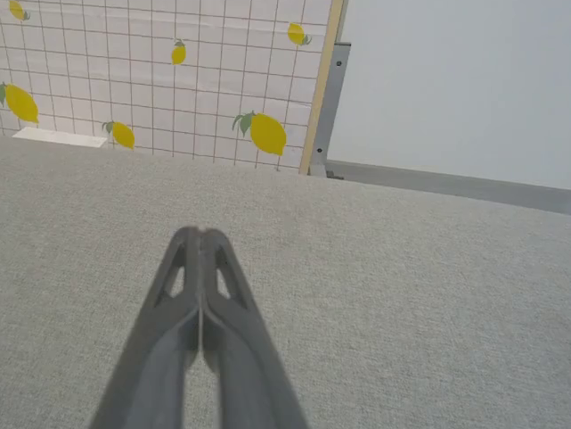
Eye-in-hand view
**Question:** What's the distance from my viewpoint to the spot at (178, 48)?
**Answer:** approx. 86.3 centimetres

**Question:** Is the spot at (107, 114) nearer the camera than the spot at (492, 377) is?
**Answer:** nope

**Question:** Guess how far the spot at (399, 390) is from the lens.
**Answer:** approx. 26.7 centimetres

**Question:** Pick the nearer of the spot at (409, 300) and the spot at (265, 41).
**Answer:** the spot at (409, 300)

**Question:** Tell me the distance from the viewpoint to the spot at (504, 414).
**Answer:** approx. 26.9 centimetres

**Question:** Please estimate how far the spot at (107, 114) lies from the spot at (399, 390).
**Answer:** approx. 87.8 centimetres

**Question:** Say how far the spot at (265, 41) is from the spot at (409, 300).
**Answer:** approx. 67.1 centimetres

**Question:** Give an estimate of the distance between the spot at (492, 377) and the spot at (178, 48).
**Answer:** approx. 79.0 centimetres

